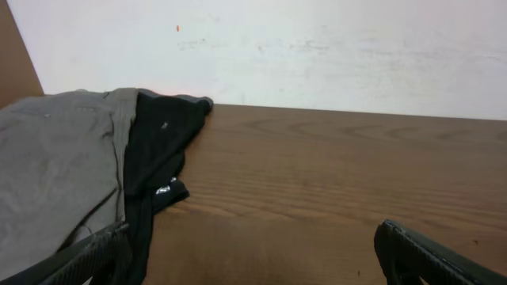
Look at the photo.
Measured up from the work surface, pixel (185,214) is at 0.0 centimetres.
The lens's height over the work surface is 24.6 centimetres.
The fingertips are 16.8 centimetres off the work surface.
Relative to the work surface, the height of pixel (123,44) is 12.5 centimetres.
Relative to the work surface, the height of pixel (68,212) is 3.7 centimetres.
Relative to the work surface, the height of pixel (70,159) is 4.0 centimetres.
